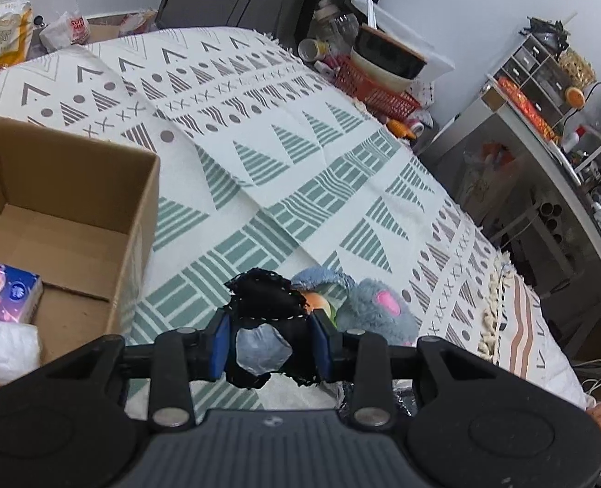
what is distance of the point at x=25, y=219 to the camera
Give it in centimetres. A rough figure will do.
23cm
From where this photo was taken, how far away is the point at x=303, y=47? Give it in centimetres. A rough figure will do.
79cm
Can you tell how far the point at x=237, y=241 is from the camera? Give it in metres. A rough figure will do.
0.33m
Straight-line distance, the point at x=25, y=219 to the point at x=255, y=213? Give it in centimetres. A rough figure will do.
23cm
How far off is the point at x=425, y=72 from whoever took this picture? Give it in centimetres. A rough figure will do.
78cm
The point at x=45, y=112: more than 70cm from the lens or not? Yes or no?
No
